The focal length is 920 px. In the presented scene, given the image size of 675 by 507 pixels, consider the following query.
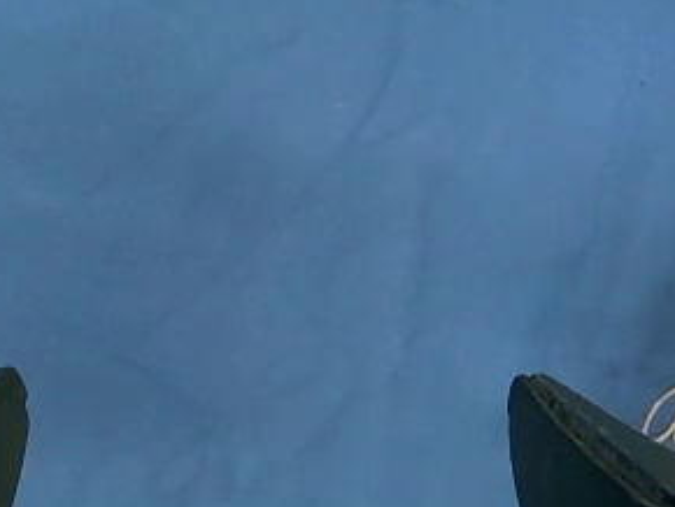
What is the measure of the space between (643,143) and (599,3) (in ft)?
0.206

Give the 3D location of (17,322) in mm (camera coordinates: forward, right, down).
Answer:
(301, -107, 23)

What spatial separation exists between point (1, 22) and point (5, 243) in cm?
6.9

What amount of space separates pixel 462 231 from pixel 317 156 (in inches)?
2.74

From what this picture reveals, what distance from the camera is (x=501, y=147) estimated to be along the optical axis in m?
0.361

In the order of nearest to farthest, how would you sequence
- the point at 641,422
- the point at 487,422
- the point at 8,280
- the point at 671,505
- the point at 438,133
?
the point at 671,505 → the point at 8,280 → the point at 438,133 → the point at 487,422 → the point at 641,422

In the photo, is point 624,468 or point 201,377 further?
point 201,377

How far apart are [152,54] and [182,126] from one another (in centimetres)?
2.6

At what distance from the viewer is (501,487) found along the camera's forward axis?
0.404 meters

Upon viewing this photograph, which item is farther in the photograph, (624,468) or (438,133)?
(438,133)

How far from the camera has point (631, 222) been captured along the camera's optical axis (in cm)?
39.6

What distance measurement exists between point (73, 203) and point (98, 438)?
0.086 metres

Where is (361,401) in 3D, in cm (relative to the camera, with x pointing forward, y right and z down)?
(36.3, 0.9, 5.9)

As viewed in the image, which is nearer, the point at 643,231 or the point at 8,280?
the point at 8,280

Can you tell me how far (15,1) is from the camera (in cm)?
27.7

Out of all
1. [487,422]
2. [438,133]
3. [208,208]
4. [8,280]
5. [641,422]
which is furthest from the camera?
[641,422]

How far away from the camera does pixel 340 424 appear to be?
14.27 inches

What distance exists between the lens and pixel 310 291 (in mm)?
342

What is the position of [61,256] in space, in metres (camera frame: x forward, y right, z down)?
(0.302, -0.092, 0.001)

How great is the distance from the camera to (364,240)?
0.346 m

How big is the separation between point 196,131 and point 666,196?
21.1 cm

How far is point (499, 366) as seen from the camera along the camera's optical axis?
1.269 feet

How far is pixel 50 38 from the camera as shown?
0.932 ft
